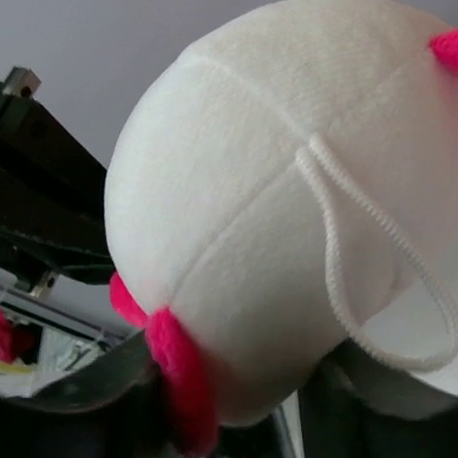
Q: Does the doll lie left or right of the jaws?
A: right
